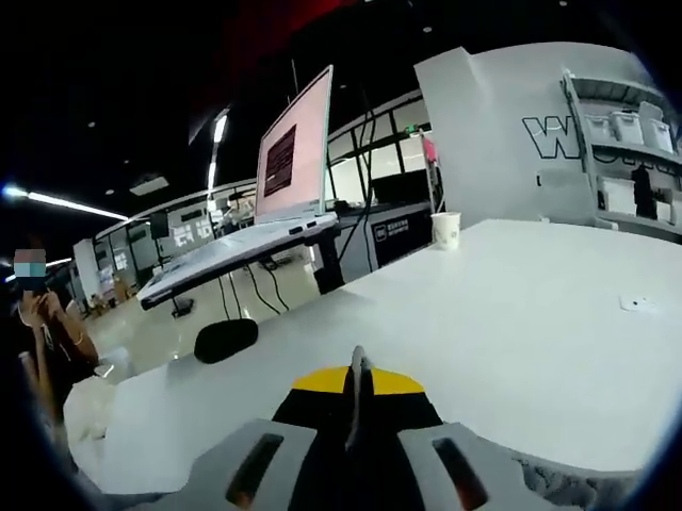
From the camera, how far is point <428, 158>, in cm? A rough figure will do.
Depth: 216 centimetres.
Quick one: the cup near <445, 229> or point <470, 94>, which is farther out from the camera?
That would be point <470, 94>.
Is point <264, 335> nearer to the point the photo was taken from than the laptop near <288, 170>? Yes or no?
yes
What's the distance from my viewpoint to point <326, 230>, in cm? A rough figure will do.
Its depth is about 29 centimetres.
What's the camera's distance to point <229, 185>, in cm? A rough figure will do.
It's about 493 centimetres away.
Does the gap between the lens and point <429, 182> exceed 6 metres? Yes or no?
no
